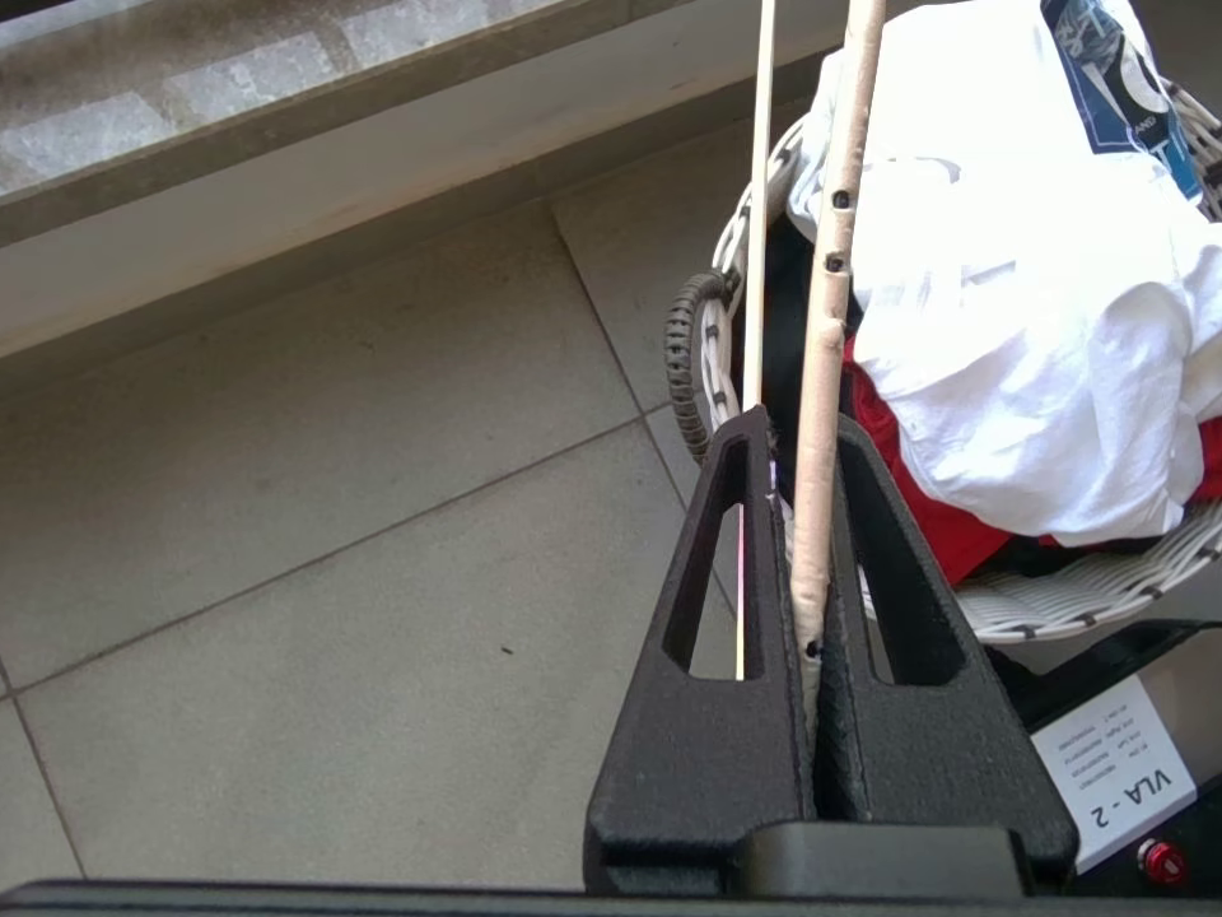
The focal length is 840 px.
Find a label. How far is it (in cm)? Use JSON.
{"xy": [1105, 746], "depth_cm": 55.3}
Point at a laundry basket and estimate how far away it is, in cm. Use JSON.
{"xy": [1021, 609], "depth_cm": 50.0}
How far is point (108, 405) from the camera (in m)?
0.728
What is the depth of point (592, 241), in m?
0.798
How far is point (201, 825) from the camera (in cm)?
70.6
